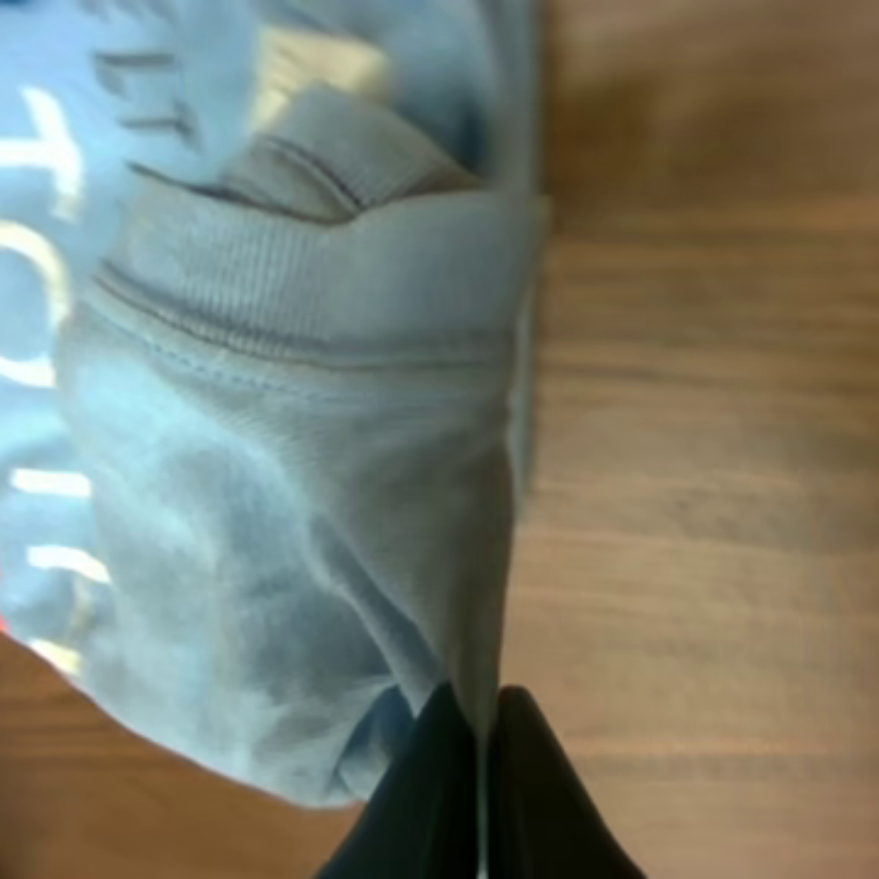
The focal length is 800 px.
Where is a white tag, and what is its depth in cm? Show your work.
Position in the image: (303, 59)
Opposite edges: (260, 78), (389, 78)
Apparent size = 389 - 260 = 129 px
True size ~ 2.6 cm
Depth = focal length * true size / apparent size = 800 * 2.6 / 129 = 16.1 cm
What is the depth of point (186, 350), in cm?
13.9
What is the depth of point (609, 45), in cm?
16.4
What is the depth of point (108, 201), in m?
0.170
